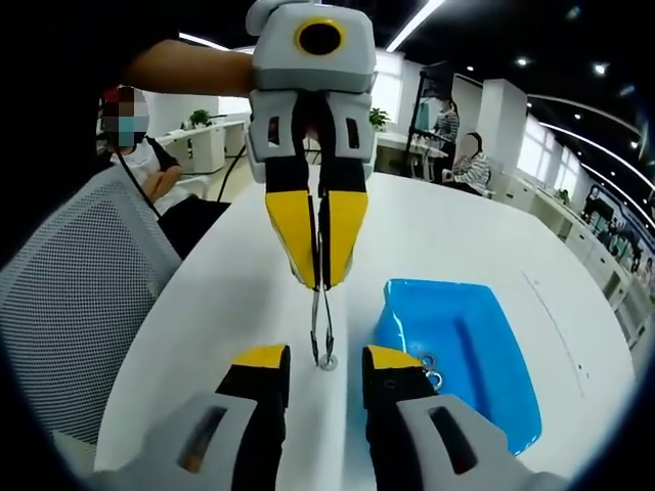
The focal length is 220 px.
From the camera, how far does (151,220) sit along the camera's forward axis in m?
0.199

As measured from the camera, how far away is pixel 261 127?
0.347ft

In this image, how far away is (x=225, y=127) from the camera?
9.466 ft

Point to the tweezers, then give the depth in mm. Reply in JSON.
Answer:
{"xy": [322, 318], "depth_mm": 201}

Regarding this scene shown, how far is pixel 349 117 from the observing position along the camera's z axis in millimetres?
115

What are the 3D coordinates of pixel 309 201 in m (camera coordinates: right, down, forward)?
(-0.010, -0.024, 0.105)

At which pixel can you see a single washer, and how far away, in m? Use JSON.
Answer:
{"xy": [328, 361], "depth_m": 0.162}

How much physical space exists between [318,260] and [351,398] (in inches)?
4.61

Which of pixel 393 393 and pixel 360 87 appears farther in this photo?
pixel 360 87

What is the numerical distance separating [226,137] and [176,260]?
410.6 cm

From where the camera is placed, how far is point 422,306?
0.617ft

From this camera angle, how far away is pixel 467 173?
5.528 feet

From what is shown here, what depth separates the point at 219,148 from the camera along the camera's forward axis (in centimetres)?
282.2

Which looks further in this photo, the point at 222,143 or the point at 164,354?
the point at 222,143

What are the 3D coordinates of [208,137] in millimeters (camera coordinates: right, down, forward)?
(-1801, -1670, 2536)

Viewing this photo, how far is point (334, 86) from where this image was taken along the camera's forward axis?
109mm

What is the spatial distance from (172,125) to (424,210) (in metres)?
4.093

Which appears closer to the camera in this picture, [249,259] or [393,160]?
[249,259]

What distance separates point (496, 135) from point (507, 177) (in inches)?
29.72
